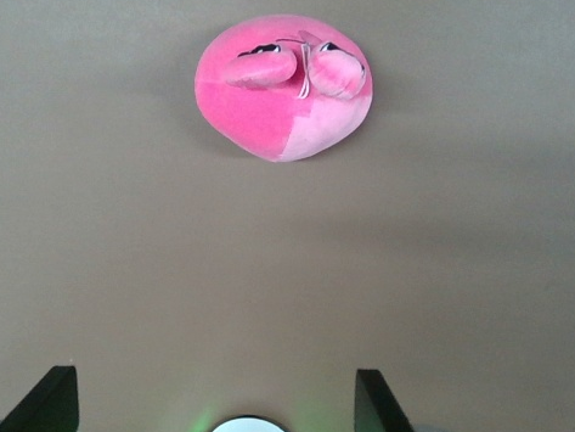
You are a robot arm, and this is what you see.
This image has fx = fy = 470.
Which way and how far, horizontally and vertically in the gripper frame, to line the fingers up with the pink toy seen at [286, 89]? right 4.5cm, then up 15.5cm
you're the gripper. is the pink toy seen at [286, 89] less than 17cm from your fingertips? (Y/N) N
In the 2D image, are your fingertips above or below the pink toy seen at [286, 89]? below
